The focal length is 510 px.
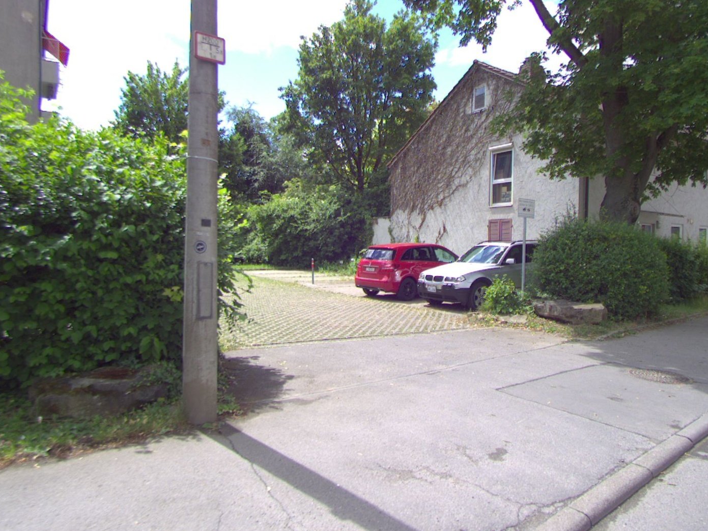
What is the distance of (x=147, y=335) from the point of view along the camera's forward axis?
4634mm

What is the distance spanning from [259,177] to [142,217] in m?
33.1

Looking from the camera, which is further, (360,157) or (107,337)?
(360,157)

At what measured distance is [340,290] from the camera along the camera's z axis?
610 inches

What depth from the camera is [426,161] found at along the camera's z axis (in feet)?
74.8

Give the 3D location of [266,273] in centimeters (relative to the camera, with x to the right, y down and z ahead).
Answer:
(-395, 35, 2280)

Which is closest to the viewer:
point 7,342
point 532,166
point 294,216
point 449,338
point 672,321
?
point 7,342

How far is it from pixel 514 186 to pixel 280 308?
11498mm

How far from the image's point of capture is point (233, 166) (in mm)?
36159

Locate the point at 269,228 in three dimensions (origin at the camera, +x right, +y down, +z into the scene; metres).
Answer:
(-4.66, -1.97, 27.85)

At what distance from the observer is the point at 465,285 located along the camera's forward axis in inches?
461

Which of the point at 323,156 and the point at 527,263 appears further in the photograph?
the point at 323,156

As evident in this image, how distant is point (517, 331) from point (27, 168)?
774 centimetres

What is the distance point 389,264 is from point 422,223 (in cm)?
975

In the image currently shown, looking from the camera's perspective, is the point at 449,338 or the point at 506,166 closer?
the point at 449,338

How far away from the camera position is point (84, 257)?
4.40 m

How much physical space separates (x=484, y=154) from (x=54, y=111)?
17103 millimetres

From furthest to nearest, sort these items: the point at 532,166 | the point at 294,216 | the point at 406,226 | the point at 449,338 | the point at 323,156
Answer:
the point at 323,156
the point at 294,216
the point at 406,226
the point at 532,166
the point at 449,338

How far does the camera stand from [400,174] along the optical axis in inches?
962

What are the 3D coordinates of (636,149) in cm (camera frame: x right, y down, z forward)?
(658, -260, 1181)

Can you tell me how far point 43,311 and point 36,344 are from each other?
1.13 ft

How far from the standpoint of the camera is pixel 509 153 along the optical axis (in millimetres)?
21342

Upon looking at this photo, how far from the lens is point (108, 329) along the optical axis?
4575mm
